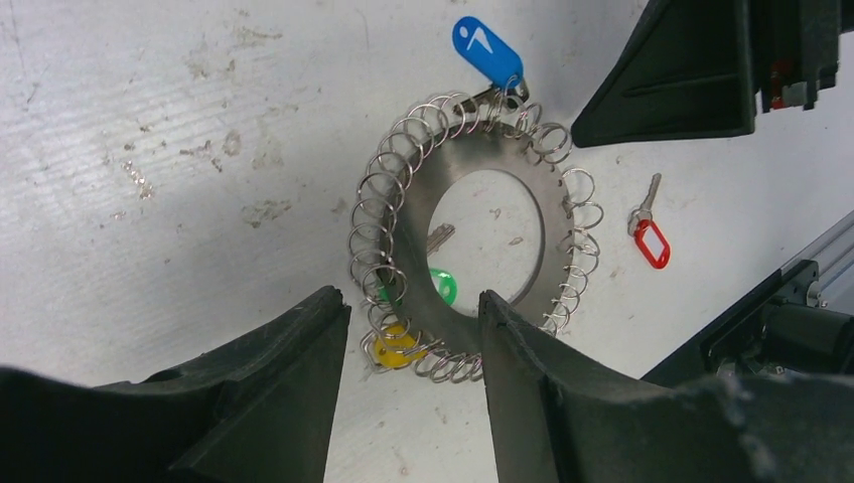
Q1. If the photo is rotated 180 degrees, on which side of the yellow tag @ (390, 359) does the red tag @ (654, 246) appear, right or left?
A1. Left.

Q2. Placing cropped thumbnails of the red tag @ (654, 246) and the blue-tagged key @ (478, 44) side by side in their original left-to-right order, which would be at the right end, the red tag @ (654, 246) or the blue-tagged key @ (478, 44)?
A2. The red tag.

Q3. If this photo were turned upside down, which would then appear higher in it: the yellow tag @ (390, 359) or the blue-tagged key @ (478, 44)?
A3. The yellow tag.

